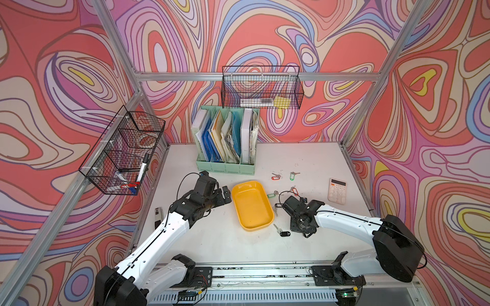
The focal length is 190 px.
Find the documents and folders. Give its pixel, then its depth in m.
(222, 137), 0.946 m
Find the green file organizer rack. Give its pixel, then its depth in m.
(202, 165), 1.047 m
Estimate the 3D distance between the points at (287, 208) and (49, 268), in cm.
74.6
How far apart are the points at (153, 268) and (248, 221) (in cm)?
50.7
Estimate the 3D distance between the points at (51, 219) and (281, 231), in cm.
80.3
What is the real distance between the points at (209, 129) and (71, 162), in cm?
53.2
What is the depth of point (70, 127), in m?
0.593
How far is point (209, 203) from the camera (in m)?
0.646
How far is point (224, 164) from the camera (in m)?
1.021
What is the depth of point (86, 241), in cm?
65.9
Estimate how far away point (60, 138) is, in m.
0.562
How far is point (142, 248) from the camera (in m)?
0.445
